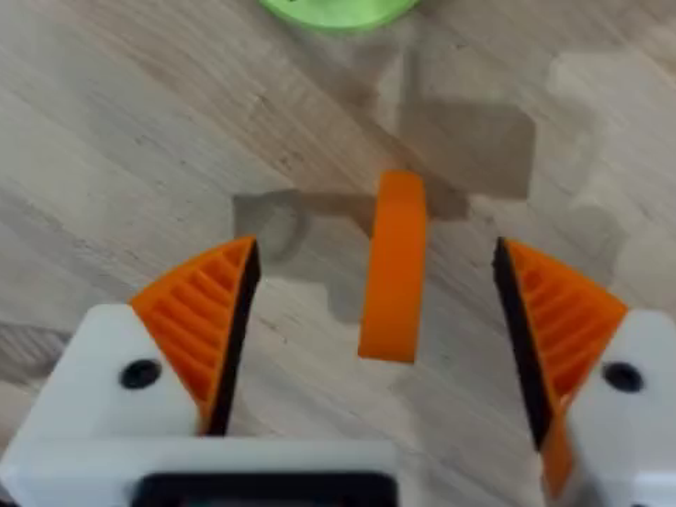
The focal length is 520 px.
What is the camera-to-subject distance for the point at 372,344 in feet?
0.57

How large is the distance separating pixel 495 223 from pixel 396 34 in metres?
0.10

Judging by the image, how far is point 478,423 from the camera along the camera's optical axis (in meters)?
0.29

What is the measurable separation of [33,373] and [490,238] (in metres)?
0.27

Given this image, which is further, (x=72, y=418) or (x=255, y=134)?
(x=255, y=134)

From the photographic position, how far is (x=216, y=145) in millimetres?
245

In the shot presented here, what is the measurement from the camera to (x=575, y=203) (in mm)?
236

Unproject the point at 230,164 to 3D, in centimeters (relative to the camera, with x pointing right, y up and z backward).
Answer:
(-5.1, 4.2, -24.7)

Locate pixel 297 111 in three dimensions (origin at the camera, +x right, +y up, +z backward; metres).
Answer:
(-0.018, 0.064, -0.234)

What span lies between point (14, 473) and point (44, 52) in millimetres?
186

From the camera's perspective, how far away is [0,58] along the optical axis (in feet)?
0.79

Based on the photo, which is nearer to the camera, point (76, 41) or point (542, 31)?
point (542, 31)

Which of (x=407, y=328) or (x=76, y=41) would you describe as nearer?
(x=407, y=328)

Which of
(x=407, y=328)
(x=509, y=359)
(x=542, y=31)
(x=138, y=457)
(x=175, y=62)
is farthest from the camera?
(x=509, y=359)

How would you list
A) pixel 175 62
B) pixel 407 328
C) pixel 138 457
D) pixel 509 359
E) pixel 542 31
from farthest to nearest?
pixel 509 359, pixel 175 62, pixel 542 31, pixel 407 328, pixel 138 457

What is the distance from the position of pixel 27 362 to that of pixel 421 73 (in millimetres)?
269

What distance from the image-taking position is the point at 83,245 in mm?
273

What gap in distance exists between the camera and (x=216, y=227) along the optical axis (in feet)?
0.86

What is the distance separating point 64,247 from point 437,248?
191mm

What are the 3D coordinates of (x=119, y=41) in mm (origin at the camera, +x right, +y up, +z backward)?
(-95, 93, -231)

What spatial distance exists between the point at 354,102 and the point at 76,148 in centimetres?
13.4

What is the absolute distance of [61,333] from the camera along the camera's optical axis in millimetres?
297

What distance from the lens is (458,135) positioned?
23.0cm
